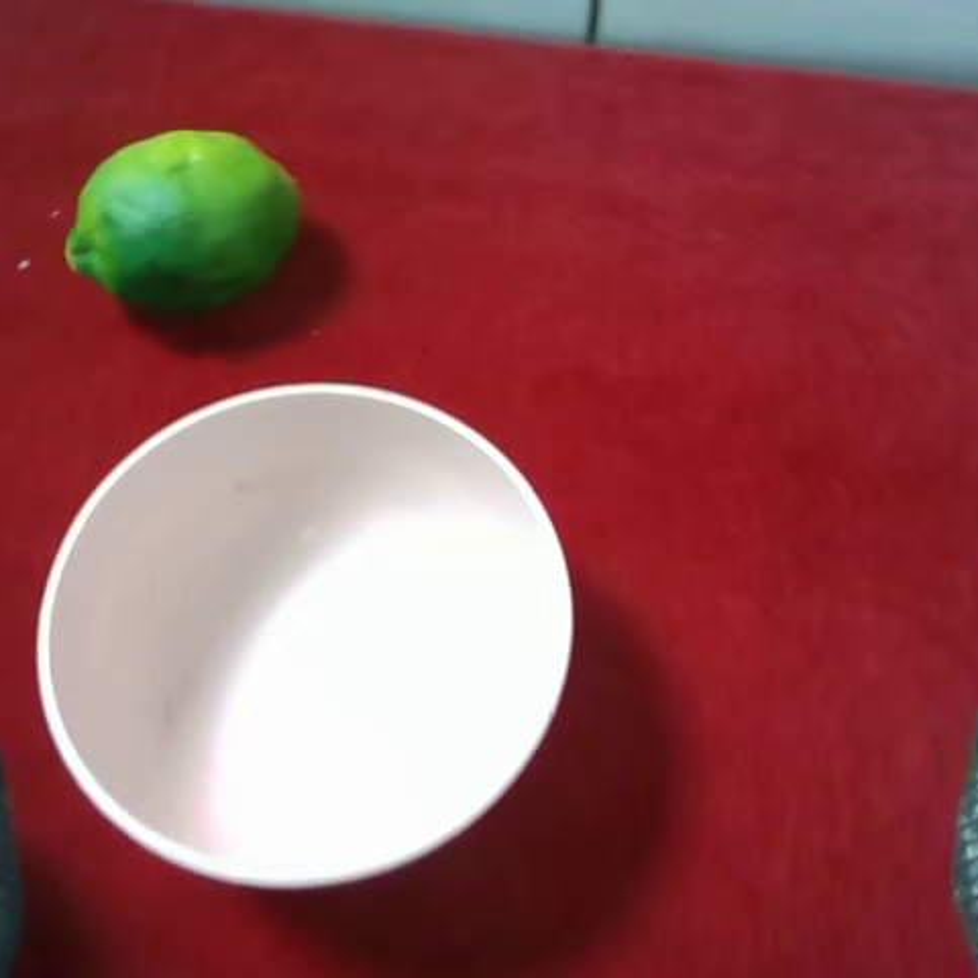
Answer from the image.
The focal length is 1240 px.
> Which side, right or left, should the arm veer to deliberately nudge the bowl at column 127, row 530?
left
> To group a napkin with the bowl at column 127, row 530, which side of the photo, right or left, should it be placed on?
left
